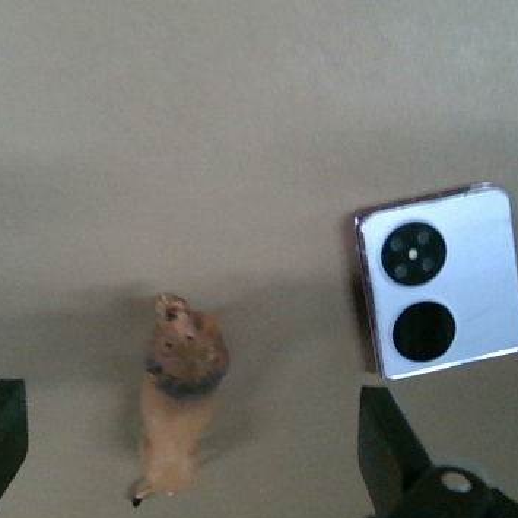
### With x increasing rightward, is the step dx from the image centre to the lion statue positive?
no

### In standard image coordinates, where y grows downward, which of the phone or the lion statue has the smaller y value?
the phone

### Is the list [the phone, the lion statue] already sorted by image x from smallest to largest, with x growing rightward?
no

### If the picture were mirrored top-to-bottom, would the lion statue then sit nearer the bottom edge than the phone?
no

